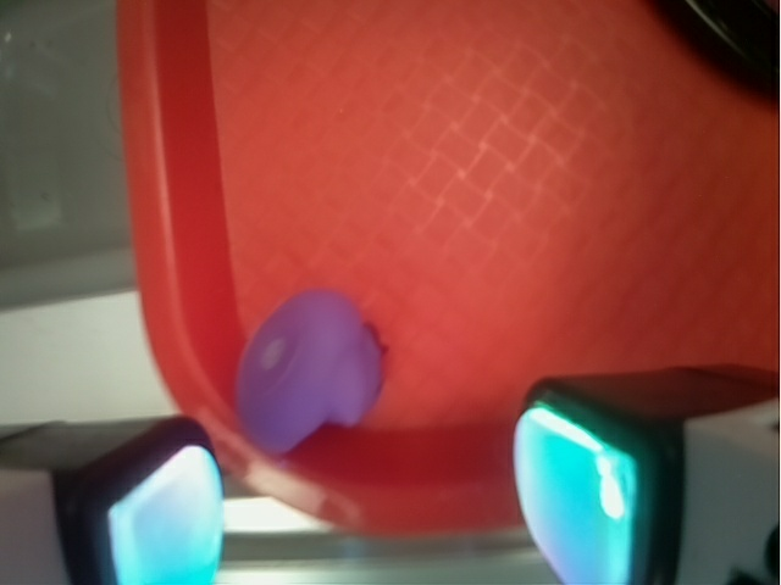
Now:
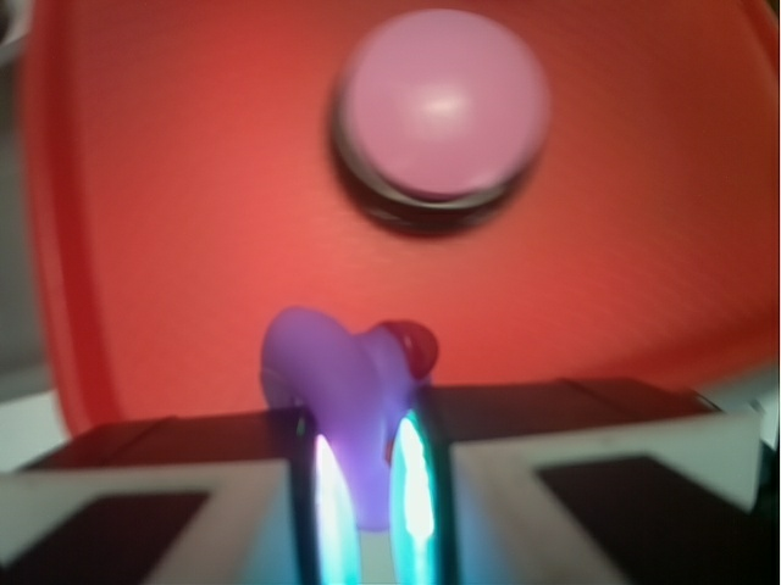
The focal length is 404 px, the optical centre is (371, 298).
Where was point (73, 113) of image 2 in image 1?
out of view
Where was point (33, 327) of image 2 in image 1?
[109, 189]
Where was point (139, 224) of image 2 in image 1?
[299, 25]
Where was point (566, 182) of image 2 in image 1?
out of view
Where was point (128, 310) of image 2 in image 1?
[267, 166]
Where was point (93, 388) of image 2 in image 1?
[201, 288]
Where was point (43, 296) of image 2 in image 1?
[131, 118]
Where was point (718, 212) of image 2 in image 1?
out of view
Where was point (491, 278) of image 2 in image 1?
out of view
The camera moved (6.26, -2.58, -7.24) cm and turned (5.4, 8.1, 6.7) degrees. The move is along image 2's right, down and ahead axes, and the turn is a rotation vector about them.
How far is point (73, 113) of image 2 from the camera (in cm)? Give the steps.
In image 1: out of view, so can't triangulate
Depth ≈ 18.0 cm
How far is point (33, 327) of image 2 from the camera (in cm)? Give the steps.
In image 1: (109, 189)
Lens distortion: too large to triangulate
Depth ≈ 18.0 cm
